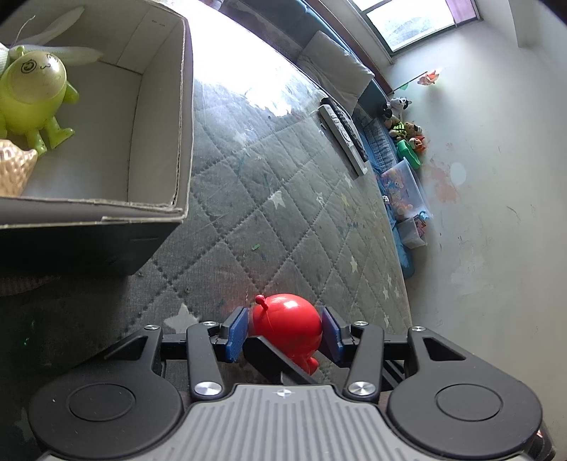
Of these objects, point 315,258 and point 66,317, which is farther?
point 315,258

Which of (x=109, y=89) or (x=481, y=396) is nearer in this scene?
(x=481, y=396)

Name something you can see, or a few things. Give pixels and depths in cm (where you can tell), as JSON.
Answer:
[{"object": "open cardboard box", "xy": [184, 106], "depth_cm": 10.5}, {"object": "green toy", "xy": [34, 95]}, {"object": "grey quilted table cover", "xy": [301, 212], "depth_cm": 28.2}, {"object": "little red toy", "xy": [287, 325], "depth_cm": 13.8}]

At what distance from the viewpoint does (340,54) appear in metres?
1.410

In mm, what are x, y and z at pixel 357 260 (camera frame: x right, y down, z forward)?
(97, 15, 349)

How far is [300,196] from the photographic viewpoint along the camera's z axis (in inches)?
11.47

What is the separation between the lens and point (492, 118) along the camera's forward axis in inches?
57.29

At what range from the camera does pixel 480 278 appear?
57.45 inches

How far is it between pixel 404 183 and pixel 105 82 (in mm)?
1842

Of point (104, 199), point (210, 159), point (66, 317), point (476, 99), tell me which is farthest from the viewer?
point (476, 99)

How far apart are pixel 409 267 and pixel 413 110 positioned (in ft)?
4.760

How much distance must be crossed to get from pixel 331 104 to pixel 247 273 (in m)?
0.441

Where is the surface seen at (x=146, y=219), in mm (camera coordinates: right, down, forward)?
(-44, -9, 75)

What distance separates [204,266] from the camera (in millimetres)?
171

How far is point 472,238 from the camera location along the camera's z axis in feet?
5.060

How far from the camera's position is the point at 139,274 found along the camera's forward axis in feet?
0.437

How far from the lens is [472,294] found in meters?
1.479

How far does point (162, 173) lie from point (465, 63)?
288.6cm
